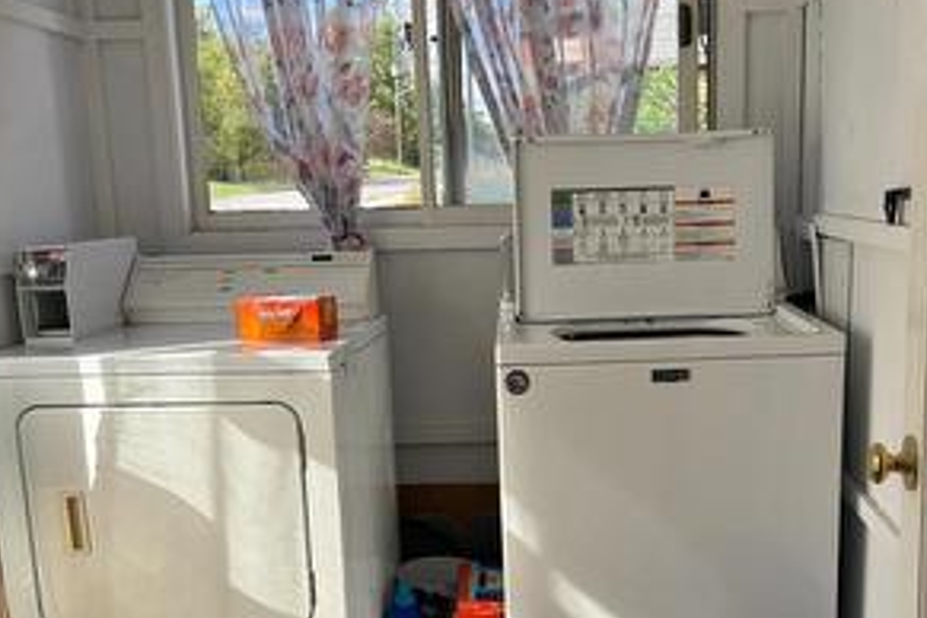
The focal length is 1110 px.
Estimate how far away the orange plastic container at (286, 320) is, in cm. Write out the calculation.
Endpoints: (235, 320), (338, 320)
Actual size ~ 22.9 cm
Size in the image = 338 - 235 = 103 px
Distance = focal length * actual size / size in the image = 1110 * 22.9 / 103 = 246.8 cm
